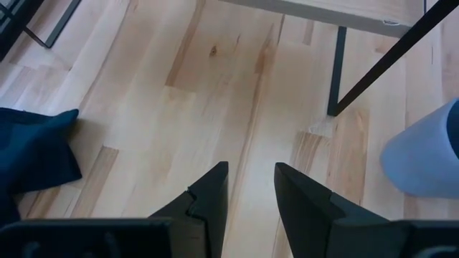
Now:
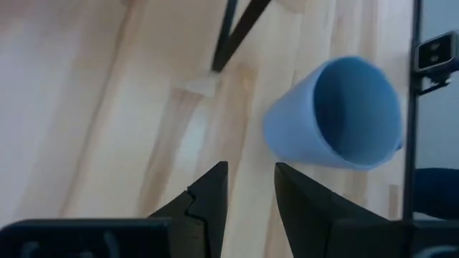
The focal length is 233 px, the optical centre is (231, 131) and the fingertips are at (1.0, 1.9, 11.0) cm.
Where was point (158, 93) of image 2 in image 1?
[286, 136]
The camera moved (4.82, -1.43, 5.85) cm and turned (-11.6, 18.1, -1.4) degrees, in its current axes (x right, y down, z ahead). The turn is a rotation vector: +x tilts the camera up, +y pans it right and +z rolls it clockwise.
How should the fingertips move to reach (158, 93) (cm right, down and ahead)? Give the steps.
Match in image 1: (286, 136)
Lens distortion: small
Corrected for the turn = (286, 136) rotated by (11.6, -18.1, 1.4) degrees = (212, 89)
Shift in x = 212 - 158 = 54 px
Pixels from centre = 212 - 231 = -19 px
Depth = (focal length * move right - pixels from centre * move ahead) / shift = (233 * 4.82 - (-19) * 5.85) / 54 = (1123.06 - (-111.15)) / 54 = 1234.21 / 54 = 22.9 cm
Right of the camera = (x - centre x) * depth / focal length = (158 - 231) * 22.9 / 233 = -7.2 cm
Down from the camera = (y - centre y) * depth / focal length = (93 - 131) * 22.9 / 233 = -3.7 cm
From the fingertips = (right, down, depth) - fingertips = (-7.2, -3.7, 22.9) - (1.0, 1.9, 11.0) = (-8.2, -5.6, 11.9) cm
Would closing now pinch that exact spot? no
